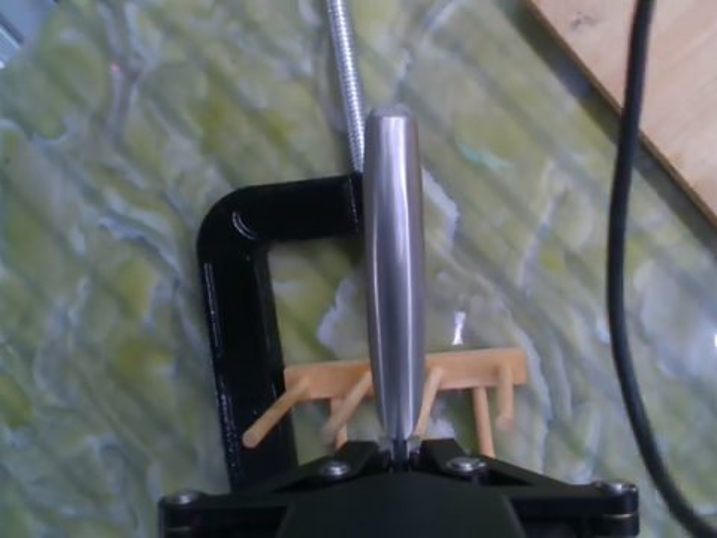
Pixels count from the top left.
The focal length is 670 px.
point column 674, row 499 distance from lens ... 41.2cm.
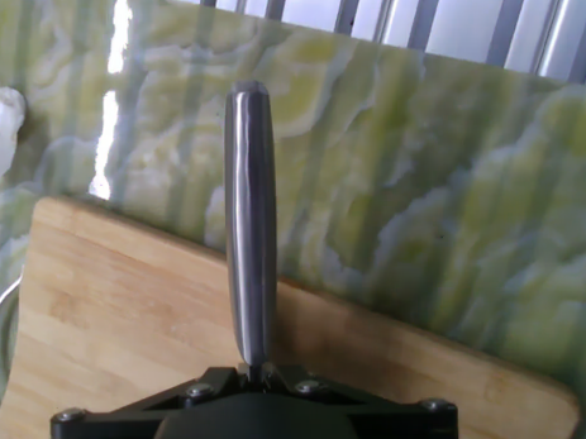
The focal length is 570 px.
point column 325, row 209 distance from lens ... 32.8cm.
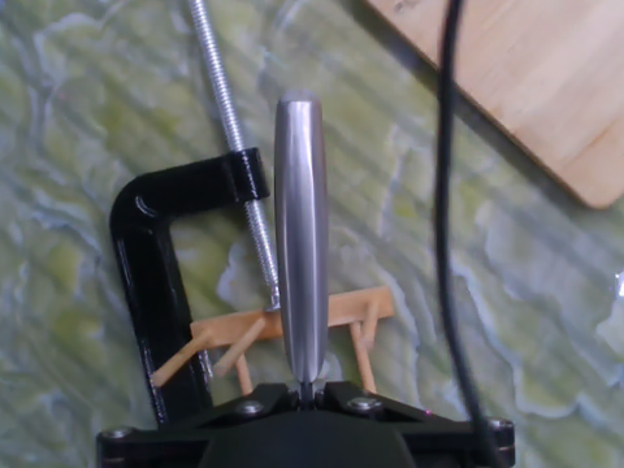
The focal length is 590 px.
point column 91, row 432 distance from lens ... 49.6cm.
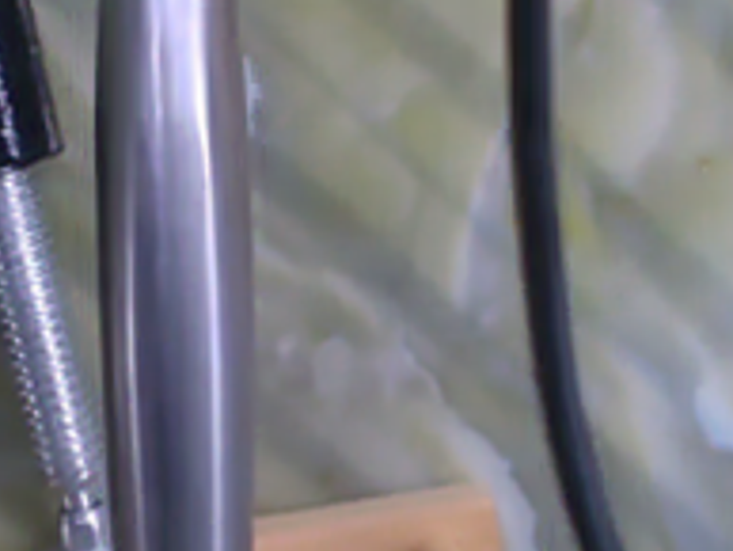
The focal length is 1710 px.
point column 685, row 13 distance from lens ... 34.5cm.
